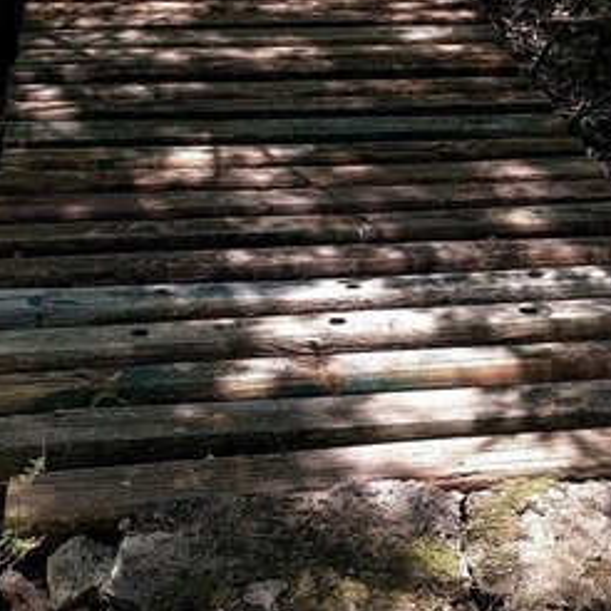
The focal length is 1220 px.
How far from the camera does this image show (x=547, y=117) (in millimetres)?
6537

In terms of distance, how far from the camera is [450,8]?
7904mm

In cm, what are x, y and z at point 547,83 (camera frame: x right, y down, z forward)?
(168, -154, 830)

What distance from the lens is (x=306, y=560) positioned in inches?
135

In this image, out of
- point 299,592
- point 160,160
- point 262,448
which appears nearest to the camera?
point 299,592

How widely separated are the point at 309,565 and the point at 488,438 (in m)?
0.92

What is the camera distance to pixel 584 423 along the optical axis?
165 inches

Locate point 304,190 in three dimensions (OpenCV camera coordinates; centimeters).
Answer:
(0, -55, 577)

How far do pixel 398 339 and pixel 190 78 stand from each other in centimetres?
283

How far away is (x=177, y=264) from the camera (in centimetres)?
514

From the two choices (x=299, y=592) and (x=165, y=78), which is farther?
(x=165, y=78)

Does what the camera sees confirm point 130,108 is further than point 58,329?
Yes

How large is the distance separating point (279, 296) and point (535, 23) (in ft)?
15.1

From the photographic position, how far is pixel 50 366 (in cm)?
445

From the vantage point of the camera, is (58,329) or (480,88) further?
(480,88)

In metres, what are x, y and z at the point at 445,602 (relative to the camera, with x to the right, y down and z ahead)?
(0.38, 0.80, 3.33)

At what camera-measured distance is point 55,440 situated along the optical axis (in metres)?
4.01

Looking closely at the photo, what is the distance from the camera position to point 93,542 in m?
3.66

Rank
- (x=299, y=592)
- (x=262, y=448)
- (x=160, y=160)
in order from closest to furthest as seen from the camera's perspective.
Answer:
(x=299, y=592)
(x=262, y=448)
(x=160, y=160)

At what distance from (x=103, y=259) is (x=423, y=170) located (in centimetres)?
173

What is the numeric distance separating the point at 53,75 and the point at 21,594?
13.1 ft

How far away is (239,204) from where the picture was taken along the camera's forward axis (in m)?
5.61

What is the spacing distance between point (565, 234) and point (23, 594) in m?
3.02
